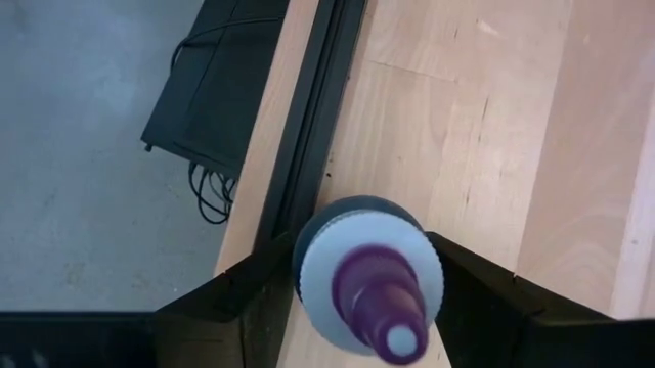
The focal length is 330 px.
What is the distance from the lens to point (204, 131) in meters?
0.557

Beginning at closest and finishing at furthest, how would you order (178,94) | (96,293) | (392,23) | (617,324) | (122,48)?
(617,324)
(392,23)
(178,94)
(96,293)
(122,48)

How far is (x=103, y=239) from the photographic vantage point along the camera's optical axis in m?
0.999

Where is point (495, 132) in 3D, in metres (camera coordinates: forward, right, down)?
(0.161, 0.080, -0.027)

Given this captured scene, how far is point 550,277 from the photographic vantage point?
0.510 ft

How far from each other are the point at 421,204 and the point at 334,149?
0.049 m

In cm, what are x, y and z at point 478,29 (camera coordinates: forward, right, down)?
(16.4, 7.4, -7.9)

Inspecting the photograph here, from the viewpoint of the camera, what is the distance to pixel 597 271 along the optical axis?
0.512 ft

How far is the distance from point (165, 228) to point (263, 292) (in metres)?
1.058

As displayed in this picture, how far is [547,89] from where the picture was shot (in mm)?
163

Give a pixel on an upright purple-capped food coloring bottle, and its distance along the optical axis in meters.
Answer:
(369, 283), 0.056 meters

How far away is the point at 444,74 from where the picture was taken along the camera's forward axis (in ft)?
0.532

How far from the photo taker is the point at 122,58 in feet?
3.457

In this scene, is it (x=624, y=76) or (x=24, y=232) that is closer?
(x=624, y=76)

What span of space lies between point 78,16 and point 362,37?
1335 millimetres

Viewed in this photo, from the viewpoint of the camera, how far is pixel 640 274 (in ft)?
0.513

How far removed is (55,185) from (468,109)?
1251mm

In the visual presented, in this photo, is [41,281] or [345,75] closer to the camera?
[345,75]
